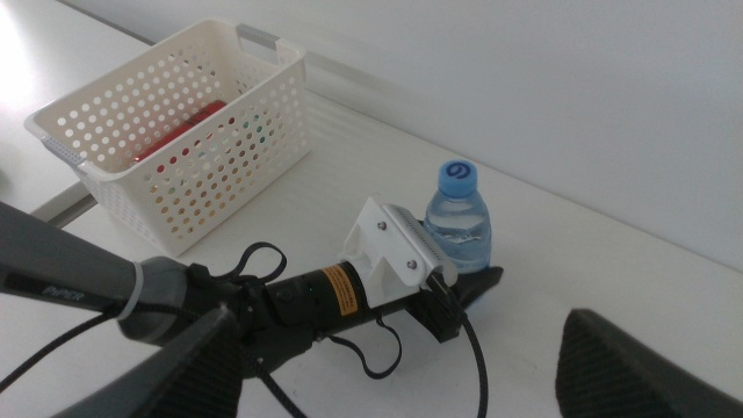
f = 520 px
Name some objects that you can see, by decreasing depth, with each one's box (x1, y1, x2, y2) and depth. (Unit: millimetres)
1. red object: [134, 100, 226, 163]; 735 mm
2. white plastic basket: [26, 20, 310, 255]; 540 mm

